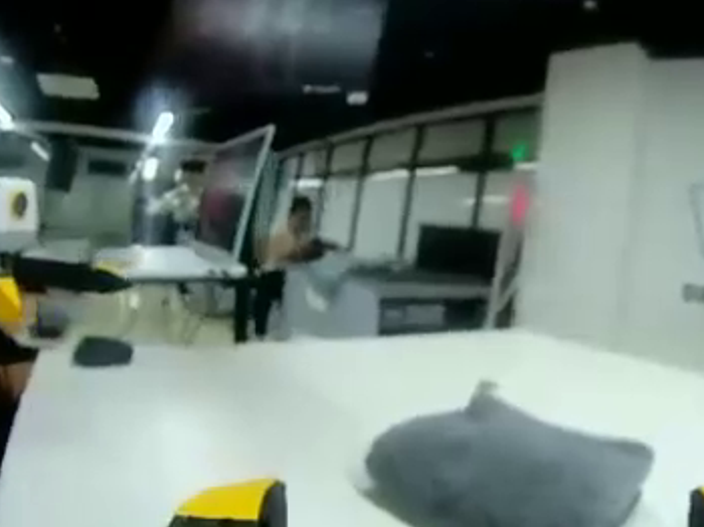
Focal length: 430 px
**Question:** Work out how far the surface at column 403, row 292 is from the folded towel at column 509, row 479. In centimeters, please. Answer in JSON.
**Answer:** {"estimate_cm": 225.9}

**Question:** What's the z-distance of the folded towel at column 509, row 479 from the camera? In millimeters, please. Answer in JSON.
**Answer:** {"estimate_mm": 253}

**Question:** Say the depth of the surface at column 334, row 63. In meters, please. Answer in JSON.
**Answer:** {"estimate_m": 0.680}

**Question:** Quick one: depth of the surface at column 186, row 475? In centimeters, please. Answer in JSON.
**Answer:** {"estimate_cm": 31.9}

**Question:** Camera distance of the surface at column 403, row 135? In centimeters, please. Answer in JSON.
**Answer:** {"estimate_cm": 496.6}

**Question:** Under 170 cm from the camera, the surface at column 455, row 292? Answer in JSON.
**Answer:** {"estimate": false}

